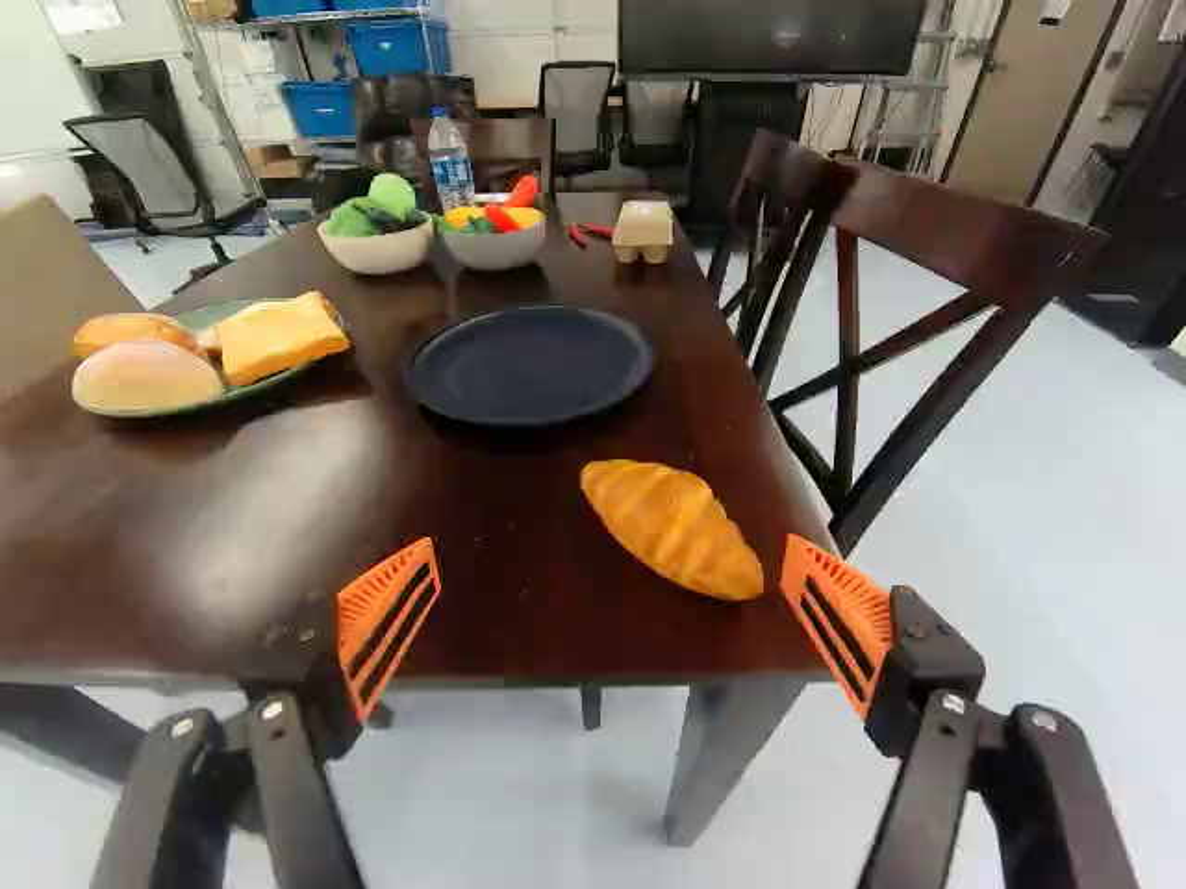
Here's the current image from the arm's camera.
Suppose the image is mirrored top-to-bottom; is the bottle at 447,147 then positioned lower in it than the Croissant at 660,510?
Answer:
yes
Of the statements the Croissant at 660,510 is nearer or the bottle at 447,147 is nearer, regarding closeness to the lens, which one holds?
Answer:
the Croissant is nearer
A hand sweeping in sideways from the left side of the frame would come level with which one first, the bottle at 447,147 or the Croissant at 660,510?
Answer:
the bottle
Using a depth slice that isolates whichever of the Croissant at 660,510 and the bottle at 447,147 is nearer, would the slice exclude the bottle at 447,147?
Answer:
yes
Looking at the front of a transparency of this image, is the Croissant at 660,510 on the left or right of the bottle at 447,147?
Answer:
right
